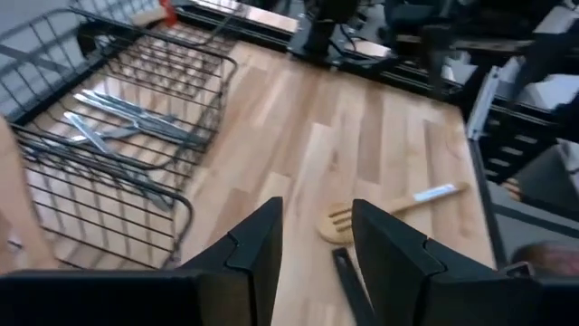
**Question:** Need to know if the spot at <61, 137> is further from the camera than the spot at <225, 44>. True or false?
**Answer:** false

**Question:** How far off is the spot at <401, 311> from whoever took this picture? (Unit: cm) Reply in plain English.
**Answer:** The distance between the lens and the spot at <401, 311> is 7 cm.

**Question:** Please determine how far apart the spot at <61, 137> and the spot at <183, 262> are. (Unit: cm) Reply in plain English.
**Answer:** Between the spot at <61, 137> and the spot at <183, 262>, the distance is 28 cm.

**Question:** Camera-to-spot at <183, 262> range? (Unit: cm) Reply in plain English.
**Answer:** The scene depth at the spot at <183, 262> is 36 cm.

**Question:** how far apart the spot at <227, 157> and the spot at <401, 311>
(Unit: cm) Reply in plain English.
**Answer:** The real-world distance between the spot at <227, 157> and the spot at <401, 311> is approximately 42 cm.

**Question:** How far off is the spot at <227, 157> from whoever took this picture? (Unit: cm) Reply in plain English.
**Answer:** The scene depth at the spot at <227, 157> is 47 cm.

